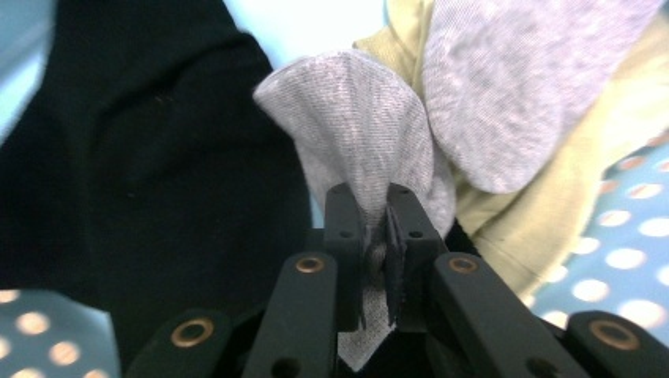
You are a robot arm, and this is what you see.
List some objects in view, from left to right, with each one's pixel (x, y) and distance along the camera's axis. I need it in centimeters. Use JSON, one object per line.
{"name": "black cloth", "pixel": [144, 183], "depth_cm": 12.4}
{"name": "beige cloth", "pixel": [526, 233], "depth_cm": 12.9}

